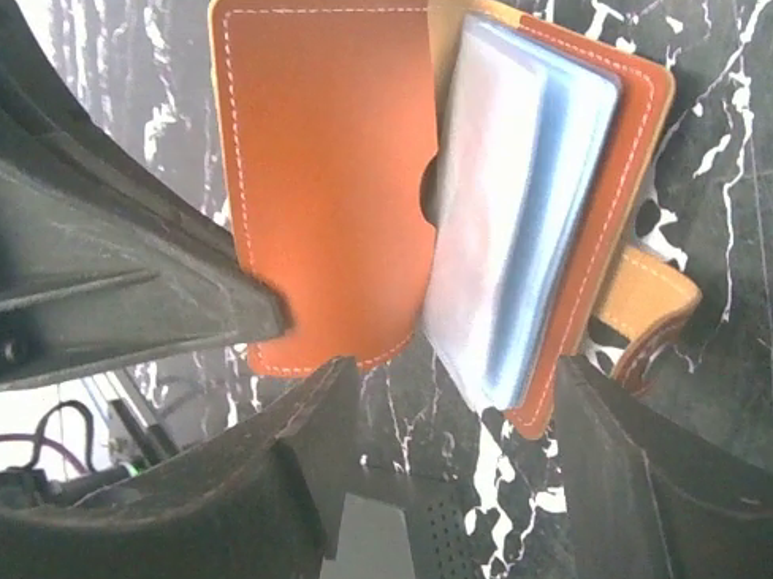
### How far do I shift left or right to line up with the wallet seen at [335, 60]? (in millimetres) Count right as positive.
-21

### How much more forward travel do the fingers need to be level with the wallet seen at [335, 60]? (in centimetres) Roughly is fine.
6

